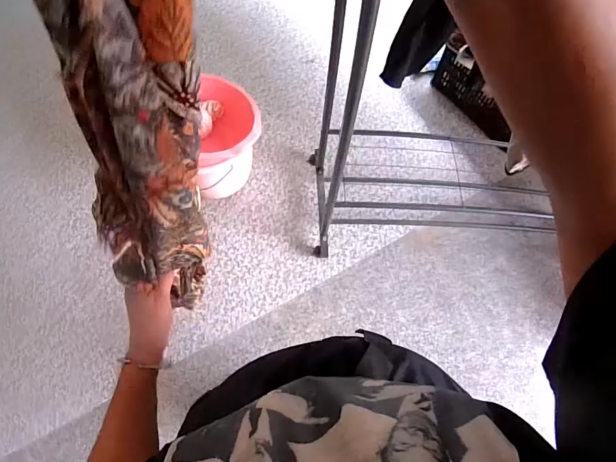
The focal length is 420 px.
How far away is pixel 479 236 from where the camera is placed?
1.571 meters

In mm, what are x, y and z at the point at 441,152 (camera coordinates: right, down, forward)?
(553, -339, 1675)

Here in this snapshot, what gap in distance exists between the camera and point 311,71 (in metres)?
1.794

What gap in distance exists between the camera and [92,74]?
193 millimetres

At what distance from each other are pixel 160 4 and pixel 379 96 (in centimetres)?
168.0

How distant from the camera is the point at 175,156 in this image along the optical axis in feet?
0.888

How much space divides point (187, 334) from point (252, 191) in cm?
56.5

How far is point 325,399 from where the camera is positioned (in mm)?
257

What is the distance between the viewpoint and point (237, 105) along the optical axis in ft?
4.368

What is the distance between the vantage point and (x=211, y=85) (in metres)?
1.395

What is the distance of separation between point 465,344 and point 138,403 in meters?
1.256

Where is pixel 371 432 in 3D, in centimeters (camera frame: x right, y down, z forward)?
(3.8, 11.0, 21.4)

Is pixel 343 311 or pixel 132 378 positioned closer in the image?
pixel 132 378

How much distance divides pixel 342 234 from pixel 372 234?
0.114 metres

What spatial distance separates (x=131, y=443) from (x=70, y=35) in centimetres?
38.4

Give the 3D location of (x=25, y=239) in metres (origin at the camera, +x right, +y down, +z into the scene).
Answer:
(-1.143, -0.015, 1.447)

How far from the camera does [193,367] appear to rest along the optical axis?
132.7cm

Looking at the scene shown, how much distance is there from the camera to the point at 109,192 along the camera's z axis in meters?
0.345

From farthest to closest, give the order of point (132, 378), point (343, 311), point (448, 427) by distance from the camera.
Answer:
point (343, 311), point (132, 378), point (448, 427)

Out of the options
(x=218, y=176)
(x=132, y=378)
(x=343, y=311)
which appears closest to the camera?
(x=132, y=378)

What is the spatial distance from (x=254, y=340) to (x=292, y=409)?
1152 millimetres
